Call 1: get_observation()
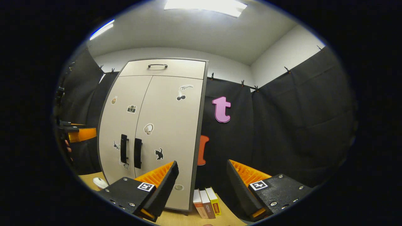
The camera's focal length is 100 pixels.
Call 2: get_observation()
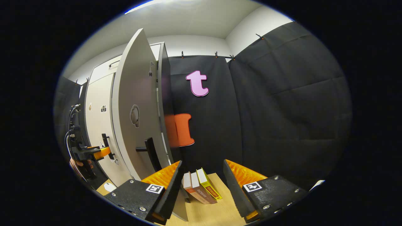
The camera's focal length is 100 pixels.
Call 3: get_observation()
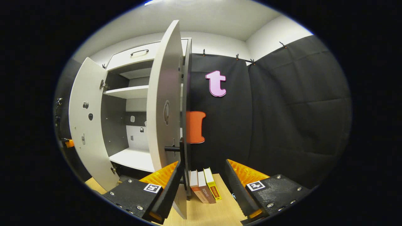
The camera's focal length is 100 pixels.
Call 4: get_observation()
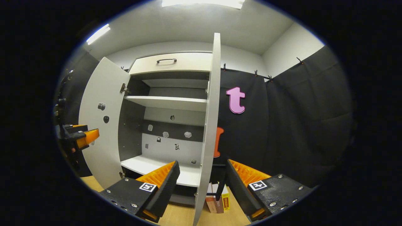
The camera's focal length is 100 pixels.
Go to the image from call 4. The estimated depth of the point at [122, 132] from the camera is 16.5 in.
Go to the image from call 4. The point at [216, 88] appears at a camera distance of 5.5 in.
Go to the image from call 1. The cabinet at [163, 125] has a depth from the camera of 15.2 in.
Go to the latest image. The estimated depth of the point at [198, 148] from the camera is 25.0 in.
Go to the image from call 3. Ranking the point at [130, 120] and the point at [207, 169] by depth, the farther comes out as the point at [130, 120].
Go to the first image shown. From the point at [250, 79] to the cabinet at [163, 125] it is 90.5 in.
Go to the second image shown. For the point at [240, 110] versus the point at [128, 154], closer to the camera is the point at [128, 154].
